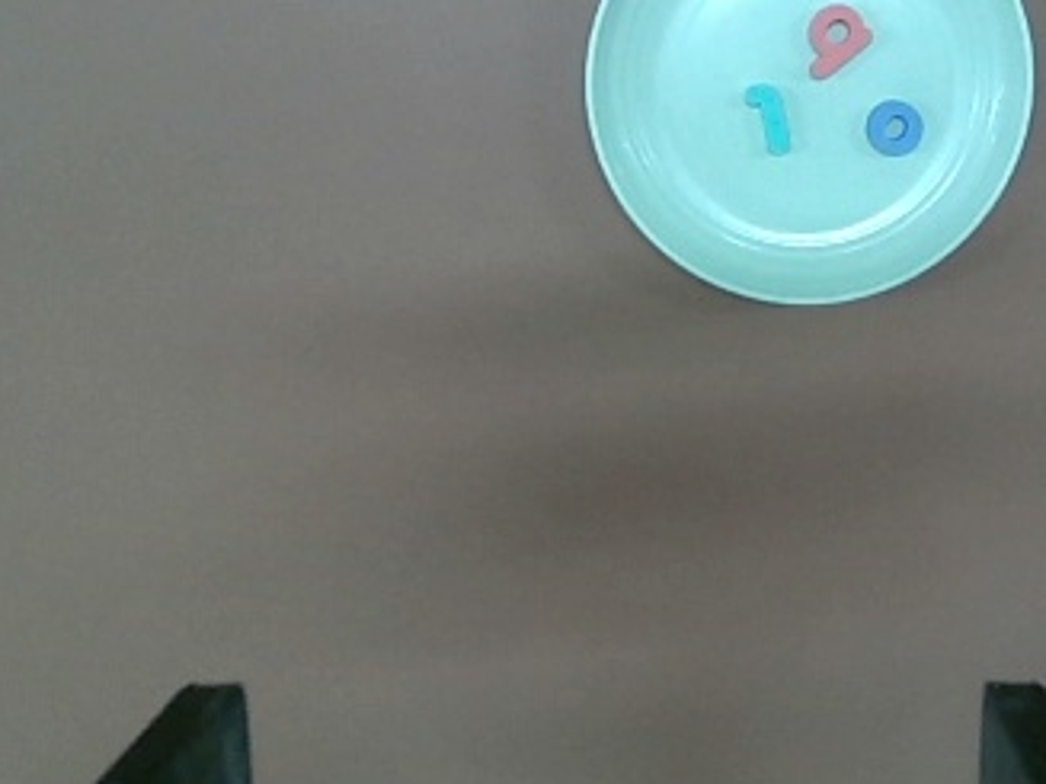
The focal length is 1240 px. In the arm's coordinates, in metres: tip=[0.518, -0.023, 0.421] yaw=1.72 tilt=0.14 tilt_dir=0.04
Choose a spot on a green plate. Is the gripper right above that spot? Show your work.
Green plate: at (810, 59)
Spot straight below the gripper: (689, 171)
Offset right in the picture ≈ 0.056 m
Offset up in the picture ≈ 0.049 m
Picture right, in the arm's axes = (cos(yaw), sin(yaw)) = (cos(1.72), sin(1.72)) = (-0.149, 0.989)
Picture up, in the arm's axes = (-sin(yaw), cos(yaw)) = (-0.989, -0.149)
Move = offset right × picture right + offset up × picture up = 0.056 × (-0.149, 0.989) + 0.049 × (-0.989, -0.149) = (-0.057, 0.048) m
Target = tip + move = (0.518, -0.023) + (-0.057, 0.048) = (0.461, 0.025) m
Length of the move = √((-0.057)² + 0.048²) = 0.075 m
Lined up (within 0.02 m)? 0.075 ≥ 0.02, so no
